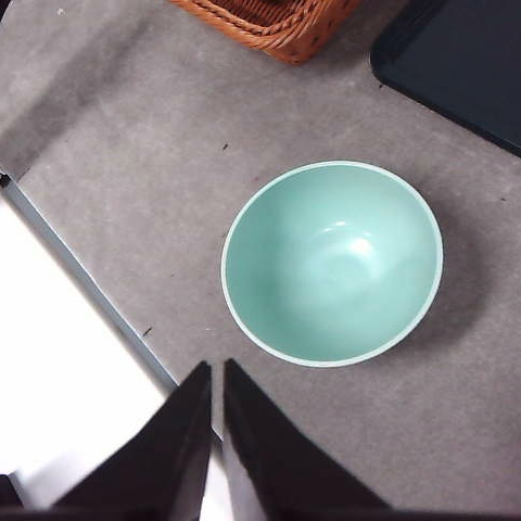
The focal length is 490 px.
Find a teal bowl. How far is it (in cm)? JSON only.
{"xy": [333, 262], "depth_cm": 31.9}
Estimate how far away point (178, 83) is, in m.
0.433
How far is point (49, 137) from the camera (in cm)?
47.7
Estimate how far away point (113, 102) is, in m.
0.458
